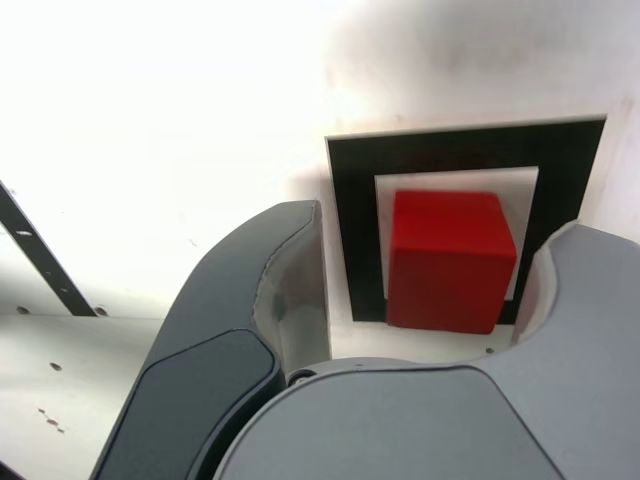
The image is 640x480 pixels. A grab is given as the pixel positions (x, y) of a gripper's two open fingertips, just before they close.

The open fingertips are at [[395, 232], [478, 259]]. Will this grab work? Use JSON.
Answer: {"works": false, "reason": "too_narrow"}

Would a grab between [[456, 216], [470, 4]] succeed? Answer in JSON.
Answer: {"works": false, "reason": "finger_hits_object"}

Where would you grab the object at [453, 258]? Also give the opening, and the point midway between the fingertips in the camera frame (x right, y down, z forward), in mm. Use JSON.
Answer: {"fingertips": [[362, 242], [519, 247]], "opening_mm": 63, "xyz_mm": [50, 2, 162]}

